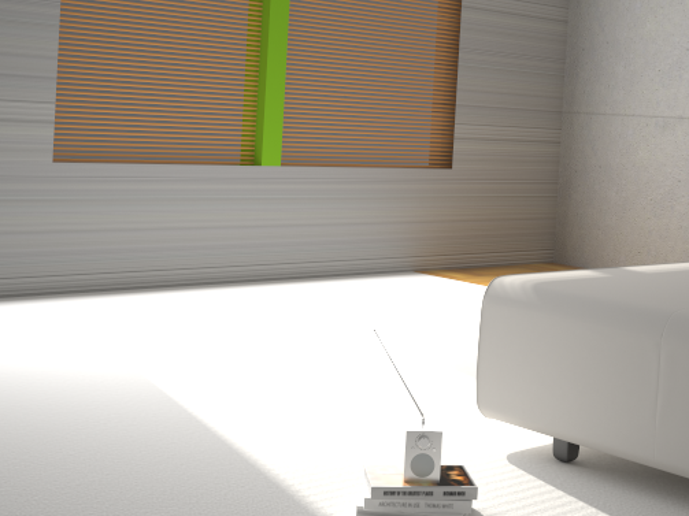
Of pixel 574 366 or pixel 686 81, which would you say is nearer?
pixel 574 366

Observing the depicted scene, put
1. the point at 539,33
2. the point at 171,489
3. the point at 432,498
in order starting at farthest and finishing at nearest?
the point at 539,33
the point at 171,489
the point at 432,498

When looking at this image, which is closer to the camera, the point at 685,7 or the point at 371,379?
the point at 371,379

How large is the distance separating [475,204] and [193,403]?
4265 mm

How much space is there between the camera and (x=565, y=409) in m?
3.49

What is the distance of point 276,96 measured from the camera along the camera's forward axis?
22.8ft

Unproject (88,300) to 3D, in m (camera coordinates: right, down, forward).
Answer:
(-1.25, 0.20, 6.13)

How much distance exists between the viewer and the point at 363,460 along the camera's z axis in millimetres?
3570

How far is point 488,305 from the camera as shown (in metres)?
3.71

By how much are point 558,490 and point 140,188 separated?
3.68 m

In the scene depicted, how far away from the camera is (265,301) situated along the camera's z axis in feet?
20.8

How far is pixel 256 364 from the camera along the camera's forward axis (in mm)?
4807

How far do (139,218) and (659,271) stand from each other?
128 inches

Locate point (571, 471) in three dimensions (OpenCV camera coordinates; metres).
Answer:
(0.66, 0.62, 3.54)

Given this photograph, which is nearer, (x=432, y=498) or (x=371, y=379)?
(x=432, y=498)

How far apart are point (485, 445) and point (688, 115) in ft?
15.1

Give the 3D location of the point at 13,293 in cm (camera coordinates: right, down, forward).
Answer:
(-161, 17, 611)

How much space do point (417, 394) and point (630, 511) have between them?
1.32 meters

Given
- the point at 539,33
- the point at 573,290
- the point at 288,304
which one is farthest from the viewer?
the point at 539,33

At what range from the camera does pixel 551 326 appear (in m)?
3.52

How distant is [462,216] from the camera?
8043 mm

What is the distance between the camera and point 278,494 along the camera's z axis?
3.23 m

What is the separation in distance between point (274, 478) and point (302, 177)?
3.92 m
